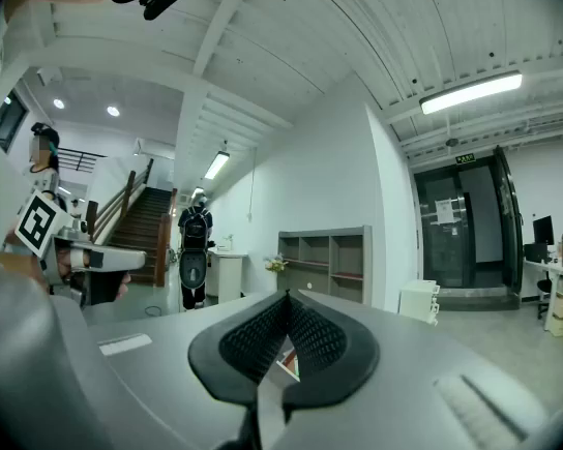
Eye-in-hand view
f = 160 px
Guess how far the spot at pixel (x=185, y=167) is from the lens.
Options: 3.14 m | 6.15 m
3.14 m
What's the camera depth reading for the spot at pixel (x=216, y=113)?
Options: 1.75 m | 1.14 m | 0.48 m | 0.74 m
1.75 m
For this image, determine the depth of the spot at pixel (x=264, y=71).
Options: 1.16 m | 2.05 m
1.16 m
If you measured straight from the spot at pixel (x=264, y=71) to the spot at pixel (x=299, y=216) with a ruler, what would you get?
Options: 1.56 m | 2.39 m
1.56 m
